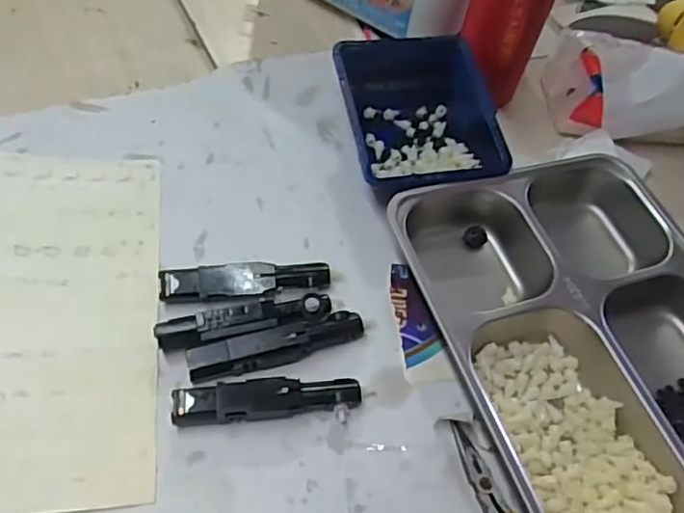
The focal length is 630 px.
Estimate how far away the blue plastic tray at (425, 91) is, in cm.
51.9
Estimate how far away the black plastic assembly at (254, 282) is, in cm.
45.0
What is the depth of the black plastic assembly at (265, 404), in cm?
40.7
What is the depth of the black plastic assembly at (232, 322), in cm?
43.1
